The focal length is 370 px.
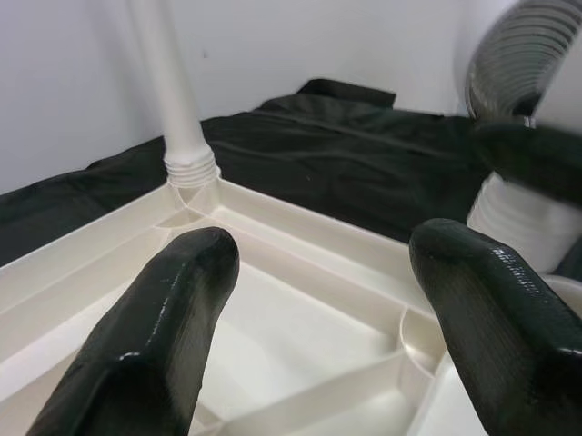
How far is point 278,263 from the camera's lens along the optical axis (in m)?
0.297

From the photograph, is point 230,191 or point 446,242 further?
point 230,191

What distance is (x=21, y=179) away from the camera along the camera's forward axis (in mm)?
432

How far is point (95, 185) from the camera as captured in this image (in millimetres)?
455

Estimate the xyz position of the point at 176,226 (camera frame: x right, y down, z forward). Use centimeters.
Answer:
(-10.8, 0.8, 34.6)

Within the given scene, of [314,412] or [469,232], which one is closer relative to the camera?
[469,232]

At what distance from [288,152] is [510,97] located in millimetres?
313

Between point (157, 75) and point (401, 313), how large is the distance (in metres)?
0.267

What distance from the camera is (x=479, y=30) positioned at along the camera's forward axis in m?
0.510

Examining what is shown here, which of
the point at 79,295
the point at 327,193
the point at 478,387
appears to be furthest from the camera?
the point at 327,193

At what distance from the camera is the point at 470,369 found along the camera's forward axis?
7.0cm

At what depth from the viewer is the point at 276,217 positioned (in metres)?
0.323

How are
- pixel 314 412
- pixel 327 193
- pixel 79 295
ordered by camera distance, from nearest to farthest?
pixel 314 412
pixel 79 295
pixel 327 193

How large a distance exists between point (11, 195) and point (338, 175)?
39.8cm

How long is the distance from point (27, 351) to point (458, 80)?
0.601 m

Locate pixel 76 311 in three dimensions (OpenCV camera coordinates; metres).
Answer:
(-0.155, 0.067, 0.263)

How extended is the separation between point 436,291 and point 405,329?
16.6 centimetres

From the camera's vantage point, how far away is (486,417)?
0.216 feet

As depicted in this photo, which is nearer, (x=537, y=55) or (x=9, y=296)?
(x=9, y=296)

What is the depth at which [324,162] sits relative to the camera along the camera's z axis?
1.616ft

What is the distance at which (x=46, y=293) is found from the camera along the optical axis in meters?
0.274

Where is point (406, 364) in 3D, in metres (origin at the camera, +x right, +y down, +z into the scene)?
(0.069, 0.087, 0.217)

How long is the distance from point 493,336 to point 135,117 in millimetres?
497
